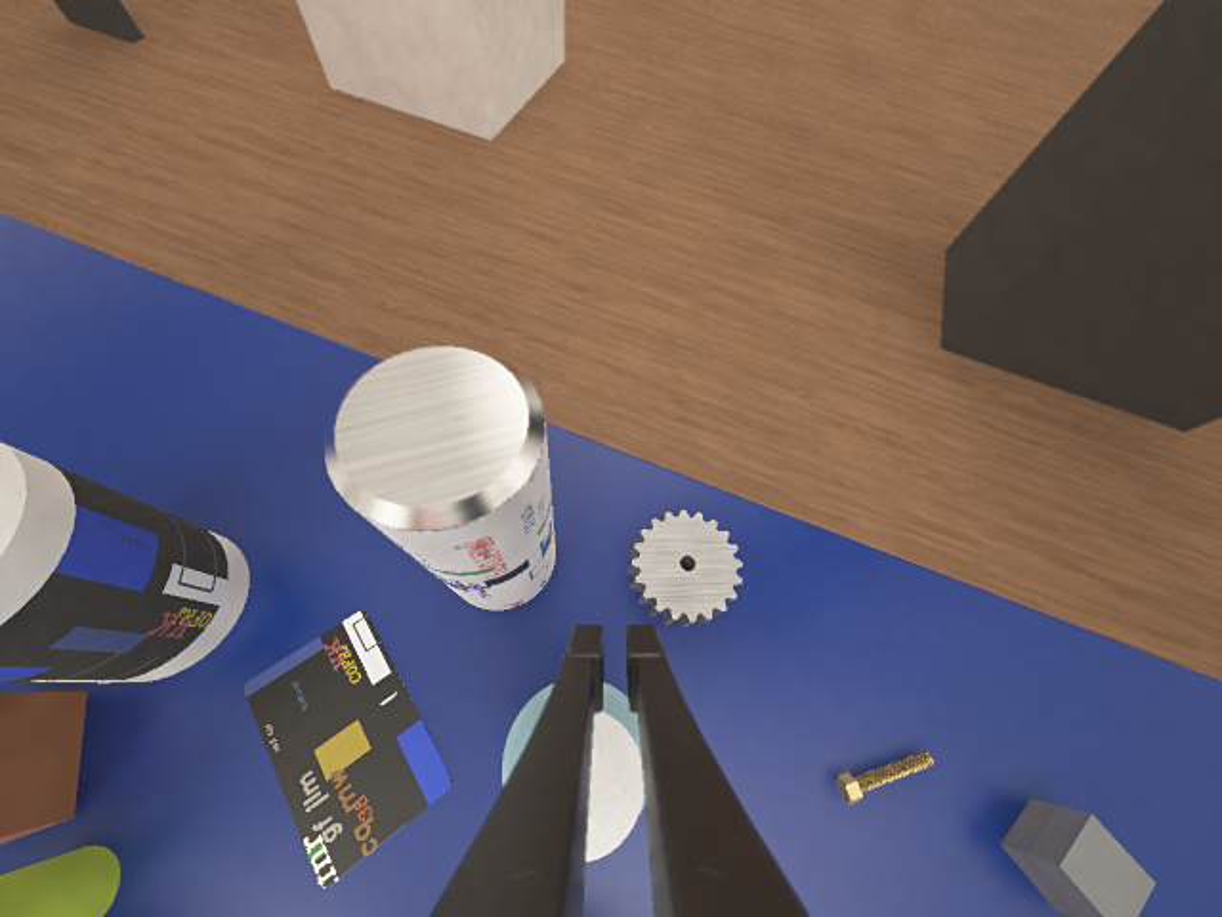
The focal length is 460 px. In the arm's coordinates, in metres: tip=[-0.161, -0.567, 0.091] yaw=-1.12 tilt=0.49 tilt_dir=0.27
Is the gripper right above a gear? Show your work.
Gear: pixel (676, 583)
Going straight down, the gripper lands at: (593, 664)
Gap right in the image: about 0.038 m
Gap up in the image: about 0.034 m
Image right, in the arm's axes = (cos(yaw), sin(yaw)) = (cos(-1.12), sin(-1.12)) = (0.436, -0.900)
Image up, in the arm's axes = (-sin(yaw), cos(yaw)) = (0.900, 0.436)
Move = gap right * image right + gap up * image up = 0.038 * (0.436, -0.900) + 0.034 * (0.900, 0.436) = (0.047, -0.019) m
New position = tip + move = (-0.161, -0.567) + (0.047, -0.019) = (-0.114, -0.586) m
Distance to move = sqrt(0.047^2 + (-0.019)^2) = 0.051 m
Lined up (within 0.02 m)? 0.051 >= 0.02, so no
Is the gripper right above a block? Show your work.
Block: pixel (1077, 862)
Going straight down, the gripper lands at: (593, 664)
Gap right in the image: about 0.182 m
Gap up in the image: about -0.071 m
Image right, in the arm's axes = (cos(yaw), sin(yaw)) = (cos(-1.12), sin(-1.12)) = (0.436, -0.900)
Image up, in the arm's axes = (-sin(yaw), cos(yaw)) = (0.900, 0.436)
Move = gap right * image right + gap up * image up = 0.182 * (0.436, -0.900) + (-0.071) * (0.900, 0.436) = (0.015, -0.195) m
New position = tip + move = (-0.161, -0.567) + (0.015, -0.195) = (-0.146, -0.762) m
Distance to move = sqrt(0.015^2 + (-0.195)^2) = 0.196 m
Lined up (within 0.02 m)? 0.196 >= 0.02, so no
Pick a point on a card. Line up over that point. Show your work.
Card: pixel (346, 746)
Going straight down, the gripper lands at: (593, 664)
Gap right in the image: about -0.102 m
Gap up in the image: about -0.030 m
Image right, in the arm's axes = (cos(yaw), sin(yaw)) = (cos(-1.12), sin(-1.12)) = (0.436, -0.900)
Image up, in the arm's axes = (-sin(yaw), cos(yaw)) = (0.900, 0.436)
Move = gap right * image right + gap up * image up = -0.102 * (0.436, -0.900) + (-0.030) * (0.900, 0.436) = (-0.071, 0.079) m
New position = tip + move = (-0.161, -0.567) + (-0.071, 0.079) = (-0.232, -0.488) m
Distance to move = sqrt((-0.071)^2 + 0.079^2) = 0.106 m
Lined up before moving (within 0.02 m)? 0.106 >= 0.02, so no
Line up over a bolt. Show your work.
Bolt: pixel (881, 776)
Going straight down, the gripper lands at: (593, 664)
Gap right in the image: about 0.124 m
Gap up in the image: about -0.044 m
Image right, in the arm's axes = (cos(yaw), sin(yaw)) = (cos(-1.12), sin(-1.12)) = (0.436, -0.900)
Image up, in the arm's axes = (-sin(yaw), cos(yaw)) = (0.900, 0.436)
Move = gap right * image right + gap up * image up = 0.124 * (0.436, -0.900) + (-0.044) * (0.900, 0.436) = (0.014, -0.131) m
New position = tip + move = (-0.161, -0.567) + (0.014, -0.131) = (-0.147, -0.698) m
Distance to move = sqrt(0.014^2 + (-0.131)^2) = 0.132 m
Lined up before moving (within 0.02 m)? 0.132 >= 0.02, so no
